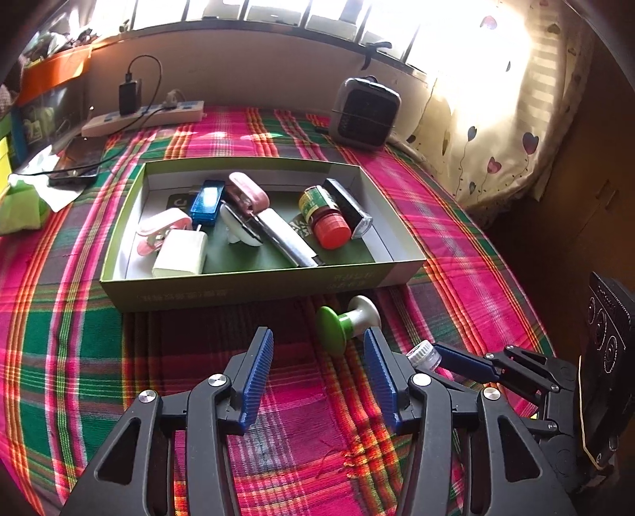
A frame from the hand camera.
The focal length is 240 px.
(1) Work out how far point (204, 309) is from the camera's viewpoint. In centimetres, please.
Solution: 15.1 centimetres
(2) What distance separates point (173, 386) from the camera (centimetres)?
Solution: 11.3 centimetres
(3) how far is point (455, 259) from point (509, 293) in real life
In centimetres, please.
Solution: 11.2 centimetres
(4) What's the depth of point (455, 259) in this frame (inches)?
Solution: 10.7 inches
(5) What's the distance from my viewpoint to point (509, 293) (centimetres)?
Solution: 27.0 centimetres
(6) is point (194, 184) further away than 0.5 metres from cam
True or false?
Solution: false
